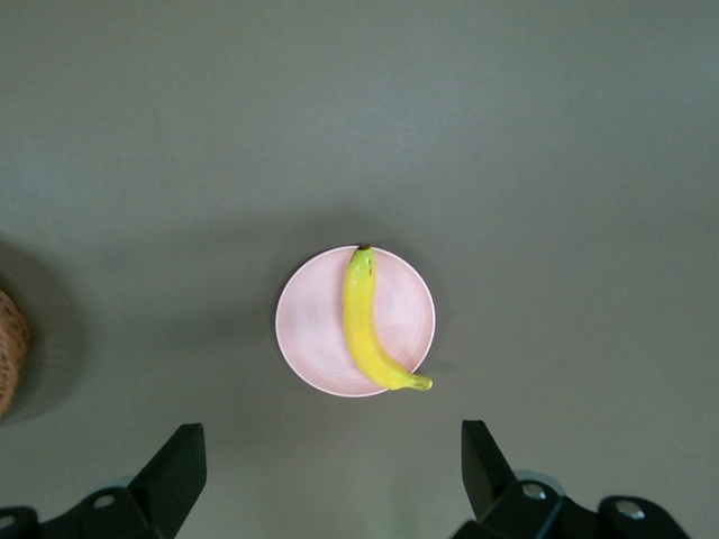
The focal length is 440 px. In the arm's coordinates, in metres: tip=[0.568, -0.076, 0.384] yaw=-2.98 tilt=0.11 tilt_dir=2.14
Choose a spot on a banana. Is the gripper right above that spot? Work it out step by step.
Banana: pixel (367, 353)
Spot straight below the gripper: (336, 254)
Offset right in the picture ~ 0.035 m
Offset up in the picture ~ -0.119 m
Picture right, in the arm's axes = (cos(yaw), sin(yaw)) = (cos(-2.98), sin(-2.98)) = (-0.987, -0.161)
Picture up, in the arm's axes = (-sin(yaw), cos(yaw)) = (0.161, -0.987)
Move = offset right * picture right + offset up * picture up = 0.035 * (-0.987, -0.161) + (-0.119) * (0.161, -0.987) = (-0.054, 0.112) m
Goal = tip + move = (0.568, -0.076) + (-0.054, 0.112) = (0.514, 0.036) m
Length of the move = sqrt((-0.054)**2 + 0.112**2) = 0.124 m
Lined up (within 0.02 m)? 0.124 >= 0.02, so no
